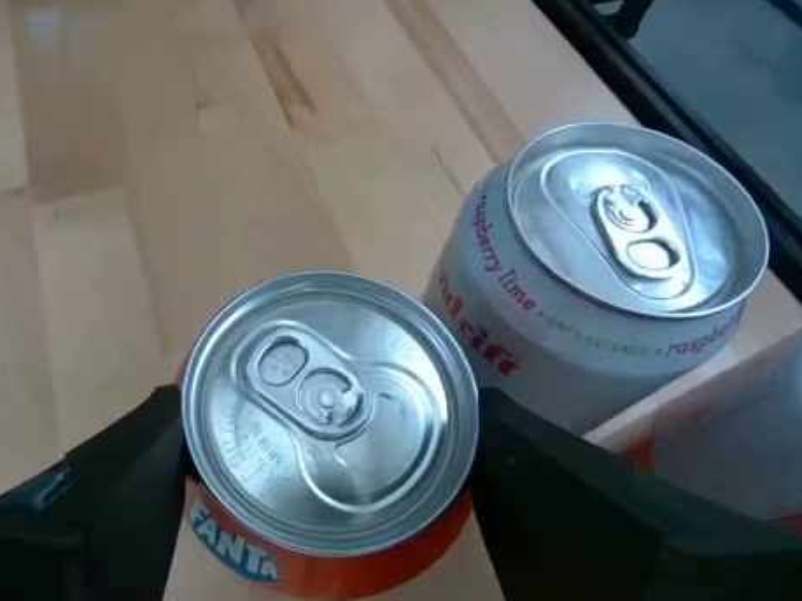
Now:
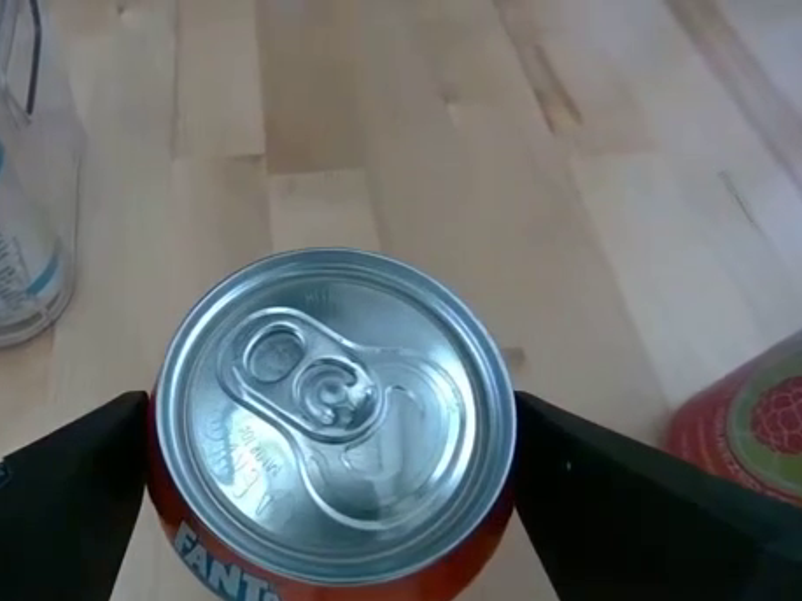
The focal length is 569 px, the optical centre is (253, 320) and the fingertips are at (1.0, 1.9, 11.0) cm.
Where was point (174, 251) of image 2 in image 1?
out of view
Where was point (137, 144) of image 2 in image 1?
out of view
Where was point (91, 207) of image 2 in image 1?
out of view
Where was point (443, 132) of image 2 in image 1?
[196, 139]
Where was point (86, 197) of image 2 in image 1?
out of view
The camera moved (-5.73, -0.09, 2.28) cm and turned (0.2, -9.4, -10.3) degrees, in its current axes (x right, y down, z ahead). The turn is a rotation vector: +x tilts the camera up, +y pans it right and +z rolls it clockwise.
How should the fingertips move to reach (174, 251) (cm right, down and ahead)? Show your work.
Same point in image 1: out of view, so can't triangulate
Estimated depth ≈ 25.0 cm
Right of the camera = (x - centre x) · depth / focal length = (174 - 253) · 25.0 / 569 = -3.5 cm
Down from the camera = (y - centre y) · depth / focal length = (251 - 320) · 25.0 / 569 = -3.0 cm
Offset = (right, down, depth) - fingertips = (-3.5, -3.0, 25.0) - (1.0, 1.9, 11.0) = (-4.5, -4.9, 14.0) cm
Between the fingers? no
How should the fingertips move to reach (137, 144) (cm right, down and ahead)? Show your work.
Same point in image 1: out of view, so can't triangulate
Estimated depth ≈ 28.3 cm
Right of the camera = (x - centre x) · depth / focal length = (137 - 253) · 28.3 / 569 = -5.8 cm
Down from the camera = (y - centre y) · depth / focal length = (144 - 320) · 28.3 / 569 = -8.8 cm
Offset = (right, down, depth) - fingertips = (-5.8, -8.8, 28.3) - (1.0, 1.9, 11.0) = (-6.8, -10.7, 17.3) cm
Between the fingers? no
